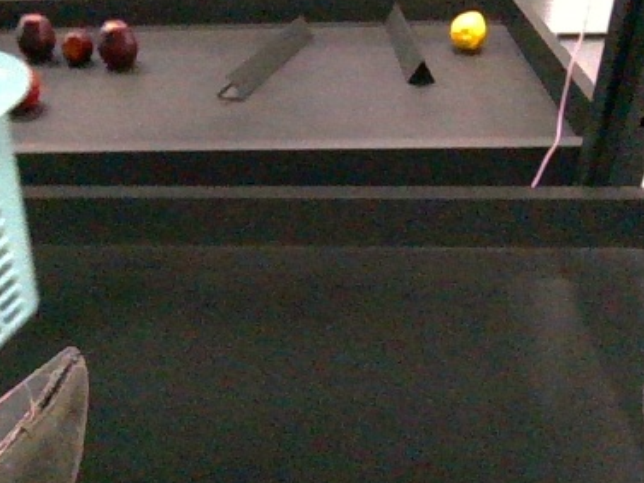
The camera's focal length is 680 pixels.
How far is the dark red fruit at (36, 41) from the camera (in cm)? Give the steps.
Actual size ~ 9.1 cm
Edges: (36, 14), (36, 62)
Size in the image = 62 - 14 = 48 px
Distance = focal length * actual size / size in the image = 680 * 9.1 / 48 = 128.9 cm
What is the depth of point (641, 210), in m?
0.78
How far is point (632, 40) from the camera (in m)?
0.73
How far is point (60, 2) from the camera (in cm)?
147.9
